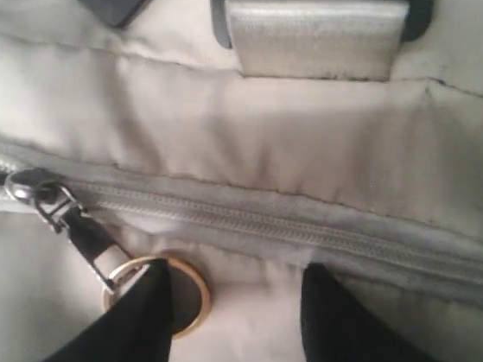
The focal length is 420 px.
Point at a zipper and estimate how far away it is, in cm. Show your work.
Location: (206, 207)
Edge pixels: (226, 247), (239, 189)
Apparent size = sqrt((239 - 226)^2 + (247 - 189)^2) = 59 px
Actual size: about 1.6 cm
Distance from the camera = focal length * actual size / apparent size = 420 * 1.6 / 59 = 11.4 cm
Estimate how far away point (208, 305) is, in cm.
11.6
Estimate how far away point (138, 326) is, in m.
0.085
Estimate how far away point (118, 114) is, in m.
0.112
